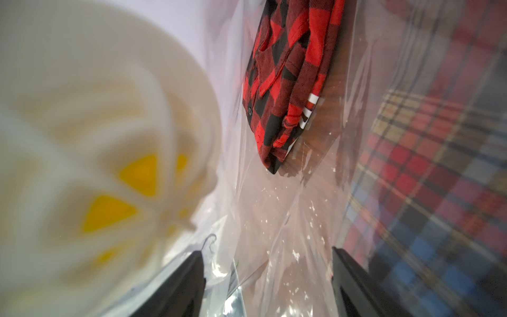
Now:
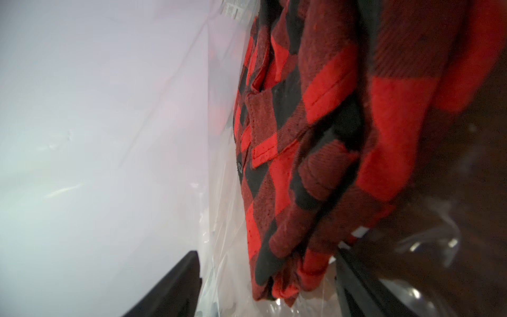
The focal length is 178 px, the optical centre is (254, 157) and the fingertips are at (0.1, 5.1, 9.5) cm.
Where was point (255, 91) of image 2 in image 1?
[261, 51]
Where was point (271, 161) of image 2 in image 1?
[271, 87]
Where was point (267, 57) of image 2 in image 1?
[268, 33]
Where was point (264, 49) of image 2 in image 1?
[266, 29]
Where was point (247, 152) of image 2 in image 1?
[255, 94]
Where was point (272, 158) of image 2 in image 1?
[272, 83]
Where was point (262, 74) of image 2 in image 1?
[265, 43]
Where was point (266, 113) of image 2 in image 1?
[268, 60]
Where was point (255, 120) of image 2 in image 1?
[262, 67]
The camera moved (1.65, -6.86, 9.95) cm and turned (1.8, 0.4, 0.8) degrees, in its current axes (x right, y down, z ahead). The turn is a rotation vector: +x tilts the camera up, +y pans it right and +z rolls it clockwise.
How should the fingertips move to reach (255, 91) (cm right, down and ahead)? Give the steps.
In image 1: (261, 51)
Lens distortion: small, but non-square pixels can throw off triangulation
Depth ≈ 15.5 cm
Right of the camera ≈ 0.1 cm
Down from the camera ≈ -5.4 cm
Offset = (right, down, depth) - fingertips = (0.1, -5.4, 15.5) - (0.1, 5.1, 9.5) = (0.0, -10.5, 6.0) cm
Is that point where the fingertips would close? no
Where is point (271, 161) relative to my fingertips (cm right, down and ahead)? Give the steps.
In image 1: (271, 87)
Lens distortion: small, but non-square pixels can throw off triangulation
Depth ≈ 11.4 cm
Right of the camera = (x - centre x) * depth / focal length = (271 - 254) * 11.4 / 178 = 1.1 cm
Down from the camera = (y - centre y) * depth / focal length = (161 - 157) * 11.4 / 178 = 0.3 cm
Offset = (right, down, depth) - fingertips = (1.1, 0.3, 11.4) - (0.1, 5.1, 9.5) = (1.0, -4.8, 1.9) cm
Is that point where the fingertips would close? no
